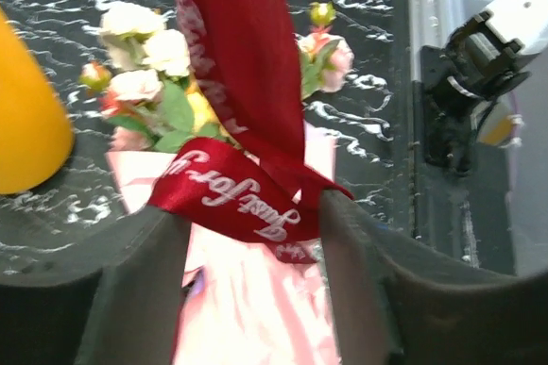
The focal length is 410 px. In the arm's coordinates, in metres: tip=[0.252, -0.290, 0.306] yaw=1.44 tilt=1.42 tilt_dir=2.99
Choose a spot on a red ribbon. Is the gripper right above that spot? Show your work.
Red ribbon: pixel (230, 193)
Where the gripper would land: (253, 192)
Gap right in the picture ≈ -0.010 m
Gap up in the picture ≈ -0.011 m
Picture right, in the arm's axes = (cos(yaw), sin(yaw)) = (cos(1.44), sin(1.44)) = (0.130, 0.991)
Picture up, in the arm's axes = (-sin(yaw), cos(yaw)) = (-0.991, 0.130)
Move = gap right × picture right + gap up × picture up = -0.010 × (0.130, 0.991) + (-0.011) × (-0.991, 0.130) = (0.010, -0.011) m
New position = tip + move = (0.252, -0.290) + (0.010, -0.011) = (0.262, -0.301) m
Length of the move = √(0.010² + (-0.011)²) = 0.015 m
Lined up (within 0.02 m)? 0.015 < 0.02, so yes
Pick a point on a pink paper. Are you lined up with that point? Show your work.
Pink paper: pixel (257, 316)
Where the gripper would land: (253, 192)
Gap right in the picture ≈ 0.035 m
Gap up in the picture ≈ -0.011 m
Picture right, in the arm's axes = (cos(yaw), sin(yaw)) = (cos(1.44), sin(1.44)) = (0.130, 0.991)
Picture up, in the arm's axes = (-sin(yaw), cos(yaw)) = (-0.991, 0.130)
Move = gap right × picture right + gap up × picture up = 0.035 × (0.130, 0.991) + (-0.011) × (-0.991, 0.130) = (0.015, 0.033) m
New position = tip + move = (0.252, -0.290) + (0.015, 0.033) = (0.267, -0.257) m
Length of the move = √(0.015² + 0.033²) = 0.036 m
Lined up (within 0.02 m)? 0.036 ≥ 0.02, so no
